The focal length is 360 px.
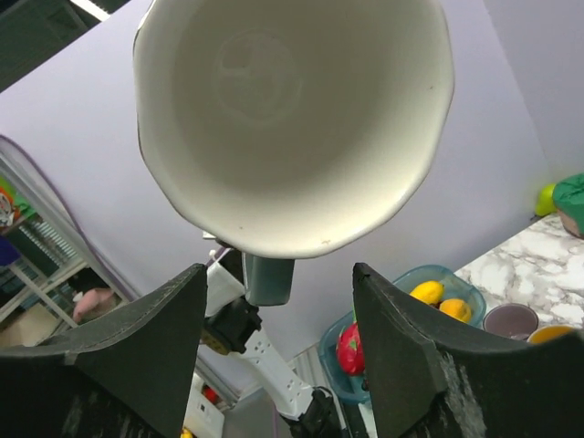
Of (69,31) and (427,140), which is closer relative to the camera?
(427,140)

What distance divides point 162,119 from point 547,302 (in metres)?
0.855

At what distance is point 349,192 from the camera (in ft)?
0.387

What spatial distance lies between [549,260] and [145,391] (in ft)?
3.103

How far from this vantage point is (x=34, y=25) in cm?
214.9

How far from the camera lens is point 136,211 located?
2.649 ft

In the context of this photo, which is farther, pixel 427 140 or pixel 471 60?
pixel 471 60

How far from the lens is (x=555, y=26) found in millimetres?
673

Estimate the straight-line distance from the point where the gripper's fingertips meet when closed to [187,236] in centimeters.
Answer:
73.4

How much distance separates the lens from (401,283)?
90.2cm

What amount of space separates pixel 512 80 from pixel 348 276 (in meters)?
0.612

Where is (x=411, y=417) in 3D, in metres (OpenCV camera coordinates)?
(0.024, 0.040, 0.072)

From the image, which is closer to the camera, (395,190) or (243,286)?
(395,190)

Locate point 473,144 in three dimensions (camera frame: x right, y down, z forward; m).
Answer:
(0.436, -0.186, 0.869)

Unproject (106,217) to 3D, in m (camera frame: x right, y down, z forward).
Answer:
(-0.425, -0.008, 0.804)

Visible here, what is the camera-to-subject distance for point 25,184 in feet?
2.432

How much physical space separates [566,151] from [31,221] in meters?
2.786

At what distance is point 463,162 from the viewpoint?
882 millimetres

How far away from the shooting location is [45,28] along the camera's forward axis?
2.164 meters

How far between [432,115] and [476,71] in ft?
2.828

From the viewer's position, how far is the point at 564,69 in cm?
70.9

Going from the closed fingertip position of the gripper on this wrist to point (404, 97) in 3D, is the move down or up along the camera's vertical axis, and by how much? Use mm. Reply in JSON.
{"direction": "up", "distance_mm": 58}

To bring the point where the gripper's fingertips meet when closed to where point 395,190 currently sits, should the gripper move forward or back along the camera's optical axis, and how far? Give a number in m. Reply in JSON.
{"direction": "back", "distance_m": 0.040}

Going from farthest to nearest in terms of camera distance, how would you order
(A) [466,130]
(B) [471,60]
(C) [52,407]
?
1. (A) [466,130]
2. (B) [471,60]
3. (C) [52,407]

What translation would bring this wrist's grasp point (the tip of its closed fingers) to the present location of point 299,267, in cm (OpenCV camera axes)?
(2.0, 10.0, 76.9)

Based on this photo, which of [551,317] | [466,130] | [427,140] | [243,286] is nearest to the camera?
[427,140]

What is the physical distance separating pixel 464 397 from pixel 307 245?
0.062 metres
